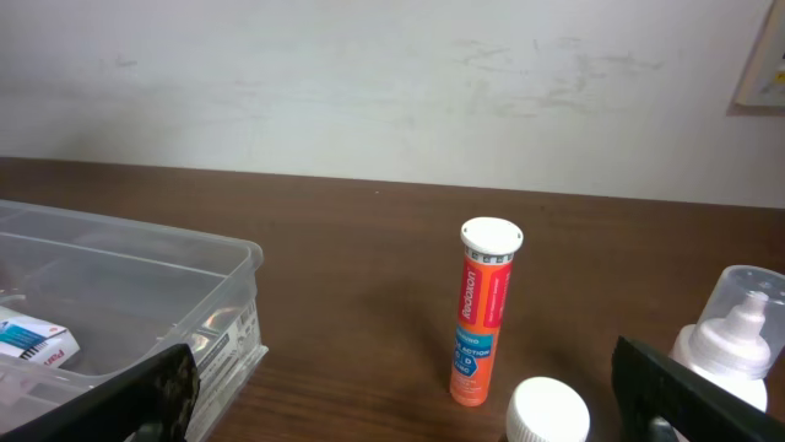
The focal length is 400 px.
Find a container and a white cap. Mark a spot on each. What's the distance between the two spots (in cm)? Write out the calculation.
Container: at (492, 237), depth ≈ 22.0 cm
White cap: at (546, 411), depth ≈ 15.1 cm
Gap across the image ≈ 6.4 cm
Depth gap = 22.0 − 15.1 = 6.9 cm
Straight-line distance = √(gap across the image² + depth gap²) = √(6.4² + 6.9²) = 9.4 cm
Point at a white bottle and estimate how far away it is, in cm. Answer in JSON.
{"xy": [729, 345], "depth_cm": 18.1}
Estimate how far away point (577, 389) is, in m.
0.291
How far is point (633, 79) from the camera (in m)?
0.501
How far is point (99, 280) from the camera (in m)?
0.347
